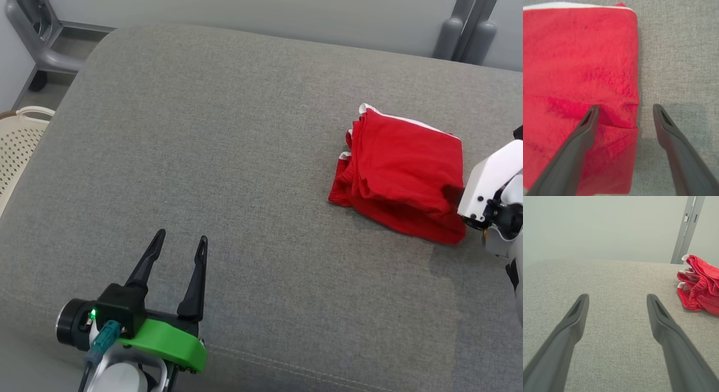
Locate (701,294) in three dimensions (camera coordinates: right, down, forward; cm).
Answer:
(14.7, 0.1, 27.6)

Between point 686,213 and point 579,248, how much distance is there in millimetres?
550

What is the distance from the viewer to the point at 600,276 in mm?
380

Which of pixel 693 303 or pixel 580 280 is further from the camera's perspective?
pixel 580 280

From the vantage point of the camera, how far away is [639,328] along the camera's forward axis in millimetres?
250

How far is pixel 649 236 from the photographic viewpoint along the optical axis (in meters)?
0.738

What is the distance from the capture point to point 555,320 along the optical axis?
0.250 m

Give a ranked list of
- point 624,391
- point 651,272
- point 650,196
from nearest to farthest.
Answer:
point 624,391, point 651,272, point 650,196

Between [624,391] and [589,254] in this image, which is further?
[589,254]

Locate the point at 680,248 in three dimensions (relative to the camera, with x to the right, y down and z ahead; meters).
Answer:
(0.310, -0.243, 0.780)

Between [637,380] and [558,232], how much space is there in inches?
29.64

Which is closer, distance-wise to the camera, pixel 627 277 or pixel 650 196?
pixel 627 277

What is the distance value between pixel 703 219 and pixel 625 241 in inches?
15.01

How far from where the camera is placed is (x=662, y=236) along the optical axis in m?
0.741

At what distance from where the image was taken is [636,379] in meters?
0.192

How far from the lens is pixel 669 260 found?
0.818 meters

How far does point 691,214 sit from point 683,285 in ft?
1.776

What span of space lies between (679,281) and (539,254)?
2.429 ft

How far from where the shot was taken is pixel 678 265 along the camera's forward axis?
1.639ft

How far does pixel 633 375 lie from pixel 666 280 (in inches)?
10.23

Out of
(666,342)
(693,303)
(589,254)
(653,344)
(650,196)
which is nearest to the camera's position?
(666,342)

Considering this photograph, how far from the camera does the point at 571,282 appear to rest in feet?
1.143

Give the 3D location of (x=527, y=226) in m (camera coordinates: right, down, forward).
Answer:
(-0.470, -0.342, 0.683)
